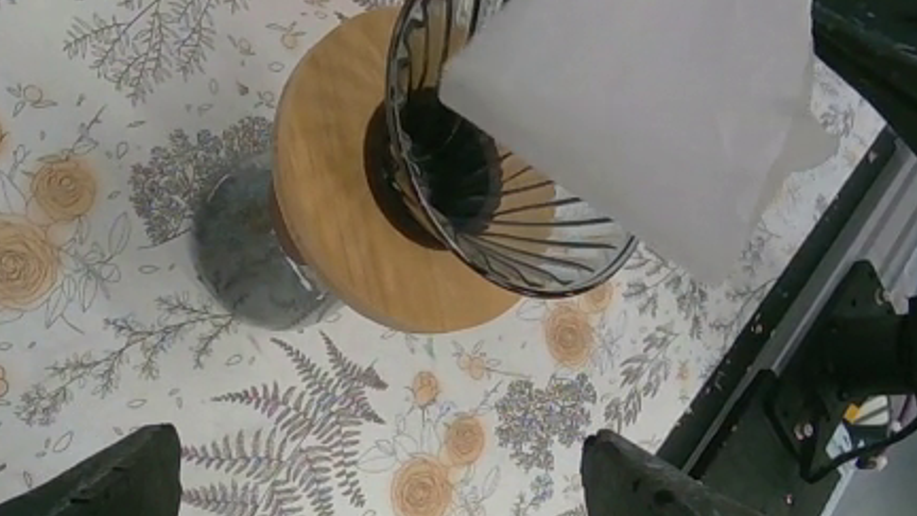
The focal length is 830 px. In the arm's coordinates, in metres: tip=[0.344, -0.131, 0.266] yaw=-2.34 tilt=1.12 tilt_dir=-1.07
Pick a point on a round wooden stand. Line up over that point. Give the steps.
Round wooden stand: at (406, 285)
Spot straight below the gripper: (81, 464)
Gap right in the image: about 0.075 m
Gap up in the image: about 0.062 m
Image right, in the arm's axes = (cos(yaw), sin(yaw)) = (cos(-2.34), sin(-2.34)) = (-0.696, -0.718)
Image up, in the arm's axes = (-sin(yaw), cos(yaw)) = (0.718, -0.696)
Move = gap right * image right + gap up * image up = 0.075 * (-0.696, -0.718) + 0.062 * (0.718, -0.696) = (-0.008, -0.097) m
Target = tip + move = (0.344, -0.131) + (-0.008, -0.097) = (0.336, -0.228) m
Distance to move = sqrt((-0.008)^2 + (-0.097)^2) = 0.097 m
Lined up to begin with (within 0.02 m)? 0.097 >= 0.02, so no
